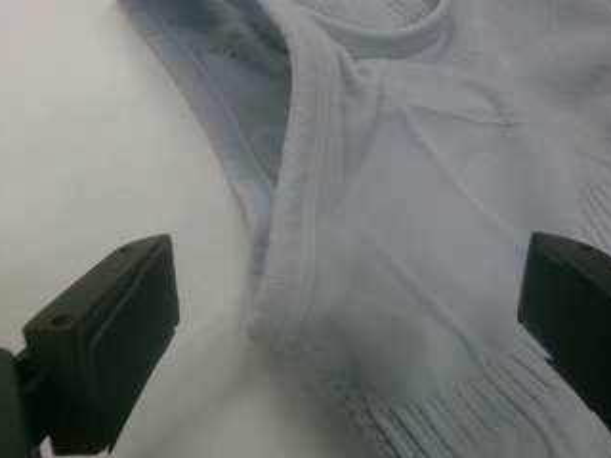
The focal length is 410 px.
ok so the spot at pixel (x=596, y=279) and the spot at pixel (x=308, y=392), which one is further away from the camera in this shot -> spot at pixel (x=308, y=392)
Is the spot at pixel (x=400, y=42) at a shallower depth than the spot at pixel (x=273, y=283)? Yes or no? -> no
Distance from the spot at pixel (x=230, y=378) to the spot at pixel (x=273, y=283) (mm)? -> 49
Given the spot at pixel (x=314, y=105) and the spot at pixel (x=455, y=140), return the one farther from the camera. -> spot at pixel (x=455, y=140)
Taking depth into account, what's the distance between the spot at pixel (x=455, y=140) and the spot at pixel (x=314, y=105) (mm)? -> 84
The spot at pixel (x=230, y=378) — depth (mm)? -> 136
